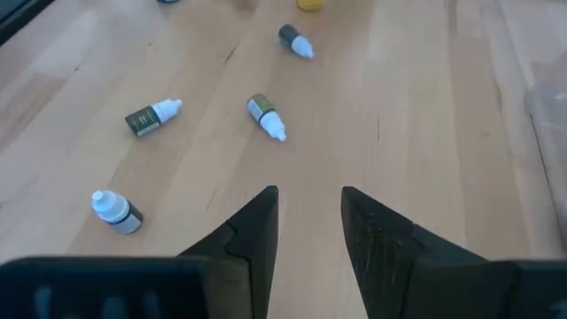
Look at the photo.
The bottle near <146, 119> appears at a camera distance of 23.8 cm.
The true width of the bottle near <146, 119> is 1.8 cm.
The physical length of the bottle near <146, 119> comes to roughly 4.7 cm.
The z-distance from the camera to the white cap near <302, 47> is 29.7 cm.
